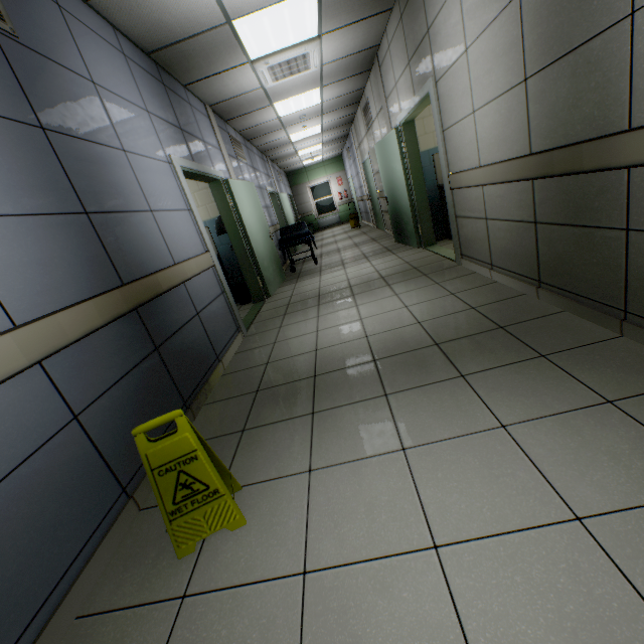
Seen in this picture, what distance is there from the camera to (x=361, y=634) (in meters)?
1.00

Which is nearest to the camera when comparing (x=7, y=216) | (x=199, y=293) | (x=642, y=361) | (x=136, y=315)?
(x=7, y=216)

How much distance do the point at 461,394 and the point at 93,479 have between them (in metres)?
2.00

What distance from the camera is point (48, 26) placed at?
2156mm

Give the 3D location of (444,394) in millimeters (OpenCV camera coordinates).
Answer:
(737, 440, 1942)

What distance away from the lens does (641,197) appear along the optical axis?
1.63 metres

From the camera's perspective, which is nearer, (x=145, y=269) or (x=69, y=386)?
(x=69, y=386)

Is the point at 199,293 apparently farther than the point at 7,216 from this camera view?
Yes

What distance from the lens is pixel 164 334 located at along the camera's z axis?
249 centimetres

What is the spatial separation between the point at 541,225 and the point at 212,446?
9.47 ft

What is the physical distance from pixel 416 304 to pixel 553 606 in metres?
2.73

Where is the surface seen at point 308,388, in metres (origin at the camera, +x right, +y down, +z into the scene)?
(-0.10, 0.51, 2.47)

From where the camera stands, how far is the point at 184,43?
3.56m

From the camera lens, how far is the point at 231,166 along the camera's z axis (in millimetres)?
5859

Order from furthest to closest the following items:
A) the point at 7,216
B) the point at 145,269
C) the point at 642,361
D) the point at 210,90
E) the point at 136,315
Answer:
the point at 210,90 → the point at 145,269 → the point at 136,315 → the point at 642,361 → the point at 7,216

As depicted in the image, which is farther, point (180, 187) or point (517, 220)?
point (180, 187)

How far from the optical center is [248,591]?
4.01ft

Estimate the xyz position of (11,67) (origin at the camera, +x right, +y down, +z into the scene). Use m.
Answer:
(-1.71, -1.40, 1.77)

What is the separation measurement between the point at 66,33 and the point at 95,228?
155 cm

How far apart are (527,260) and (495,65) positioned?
1.53m

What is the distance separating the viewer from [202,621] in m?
1.17

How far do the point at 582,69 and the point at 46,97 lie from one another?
3.11 meters

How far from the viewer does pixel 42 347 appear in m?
1.46
